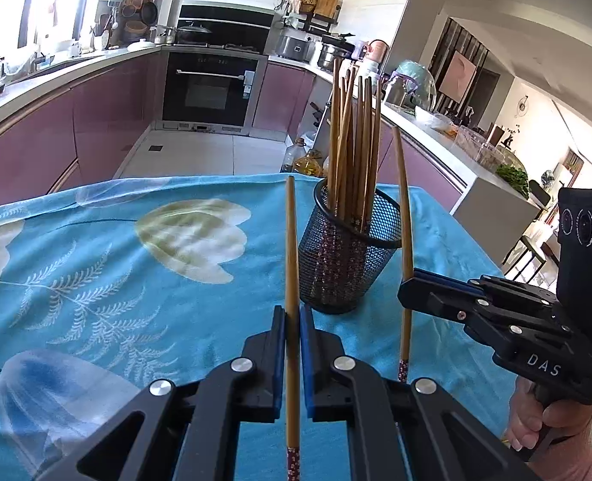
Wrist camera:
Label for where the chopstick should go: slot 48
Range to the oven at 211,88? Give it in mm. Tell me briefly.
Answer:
1901 millimeters, roughly.
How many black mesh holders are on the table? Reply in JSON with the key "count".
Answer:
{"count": 1}
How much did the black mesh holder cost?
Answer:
Can't tell from the photo.
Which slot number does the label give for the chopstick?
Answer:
The label gives slot 48 for the chopstick.
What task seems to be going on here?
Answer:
Handling chopsticks with grippers.
